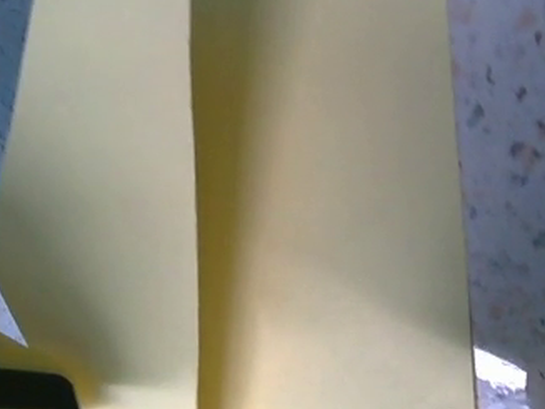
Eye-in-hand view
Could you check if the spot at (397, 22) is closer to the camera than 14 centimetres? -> Yep
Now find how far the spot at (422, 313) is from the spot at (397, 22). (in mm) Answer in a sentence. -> The estimated distance from the spot at (422, 313) to the spot at (397, 22) is 47 millimetres.
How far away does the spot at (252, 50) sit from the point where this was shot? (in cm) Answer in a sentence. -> The estimated depth of the spot at (252, 50) from the camera is 12 centimetres.
